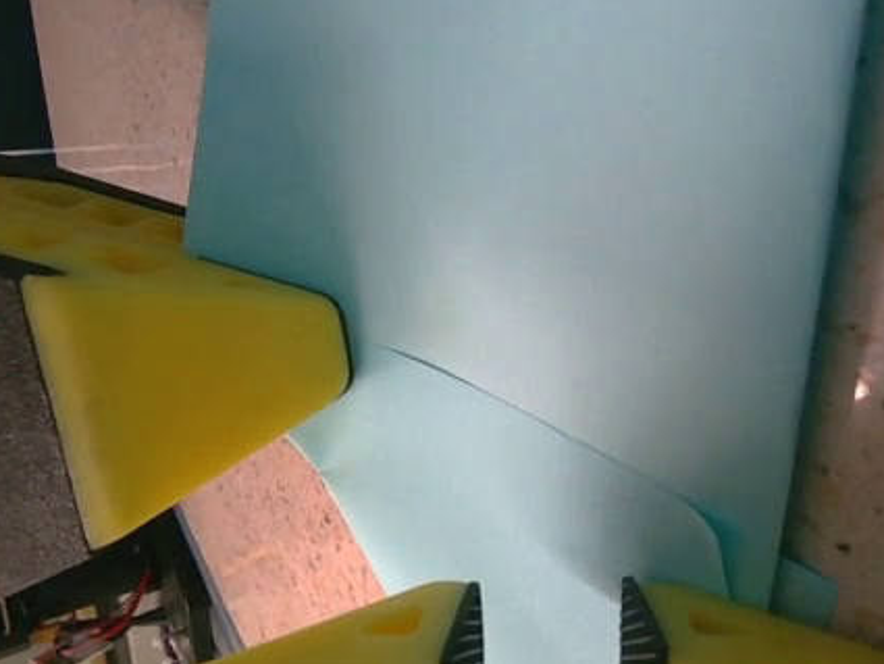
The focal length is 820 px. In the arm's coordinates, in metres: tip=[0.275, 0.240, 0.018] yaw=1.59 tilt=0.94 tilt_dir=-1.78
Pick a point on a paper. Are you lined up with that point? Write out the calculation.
Paper: at (539, 165)
Where the gripper would land if lowered straight down: (615, 592)
Offset right in the image ≈ -0.010 m
Offset up in the image ≈ 0.050 m
Image right, in the arm's axes = (cos(yaw), sin(yaw)) = (cos(1.59), sin(1.59)) = (-0.019, 1.000)
Image up, in the arm's axes = (-sin(yaw), cos(yaw)) = (-1.000, -0.019)
Move = offset right × image right + offset up × image up = -0.010 × (-0.019, 1.000) + 0.050 × (-1.000, -0.019) = (-0.050, -0.011) m
New position = tip + move = (0.275, 0.240) + (-0.050, -0.011) = (0.225, 0.229) m
Distance to move = √((-0.050)² + (-0.011)²) = 0.051 m
Lined up (within 0.02 m)? 0.051 ≥ 0.02, so no
